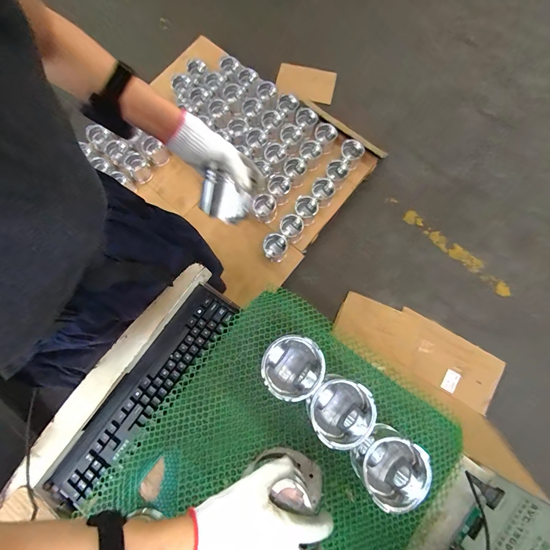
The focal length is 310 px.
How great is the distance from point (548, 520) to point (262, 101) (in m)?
1.469

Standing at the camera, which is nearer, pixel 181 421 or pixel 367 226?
pixel 181 421

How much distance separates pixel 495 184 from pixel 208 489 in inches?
64.57

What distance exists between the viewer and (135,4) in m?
1.623

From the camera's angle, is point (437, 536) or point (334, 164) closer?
point (437, 536)

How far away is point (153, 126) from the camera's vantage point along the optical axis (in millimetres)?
431

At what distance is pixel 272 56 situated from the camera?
1599 millimetres

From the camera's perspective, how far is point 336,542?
46.9 centimetres

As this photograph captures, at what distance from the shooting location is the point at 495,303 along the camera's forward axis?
4.407 ft

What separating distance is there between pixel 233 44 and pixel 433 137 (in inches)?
44.95

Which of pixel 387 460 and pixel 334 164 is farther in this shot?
pixel 334 164

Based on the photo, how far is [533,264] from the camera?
1.388 metres

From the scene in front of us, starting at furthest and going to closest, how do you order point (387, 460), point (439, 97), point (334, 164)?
point (439, 97) > point (334, 164) > point (387, 460)

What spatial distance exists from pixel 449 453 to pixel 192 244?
0.621 m

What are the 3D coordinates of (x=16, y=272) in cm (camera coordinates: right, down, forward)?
(-17.6, -0.1, 21.1)

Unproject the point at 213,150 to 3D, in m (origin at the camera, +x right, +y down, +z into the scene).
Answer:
(-0.090, -0.182, 0.453)

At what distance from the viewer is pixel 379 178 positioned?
1.474 m

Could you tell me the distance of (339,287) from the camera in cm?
147.8

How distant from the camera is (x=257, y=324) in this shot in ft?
1.764

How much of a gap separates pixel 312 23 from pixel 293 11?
4.67 inches

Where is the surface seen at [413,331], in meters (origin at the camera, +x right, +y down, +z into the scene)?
(0.600, 0.245, 1.338)

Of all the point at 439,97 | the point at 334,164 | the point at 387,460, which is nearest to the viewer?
the point at 387,460

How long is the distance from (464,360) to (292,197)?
99.3 cm
